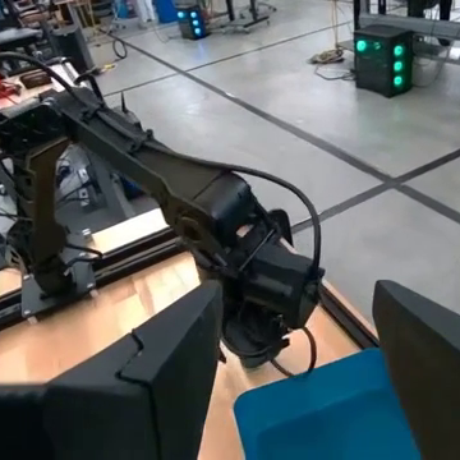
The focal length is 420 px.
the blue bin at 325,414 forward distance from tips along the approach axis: 288 mm.
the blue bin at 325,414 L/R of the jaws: Right.
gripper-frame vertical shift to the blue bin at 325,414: Down: 328 mm.
